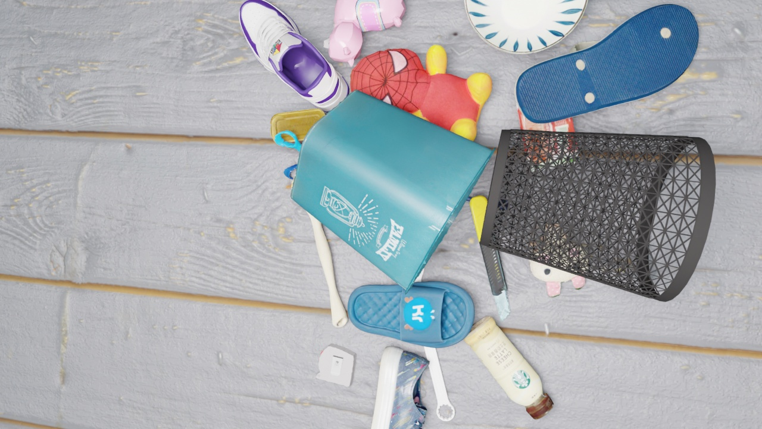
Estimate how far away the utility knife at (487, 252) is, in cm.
85.6
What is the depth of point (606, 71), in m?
0.78
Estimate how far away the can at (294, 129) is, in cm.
90.5
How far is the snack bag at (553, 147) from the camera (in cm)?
83.7
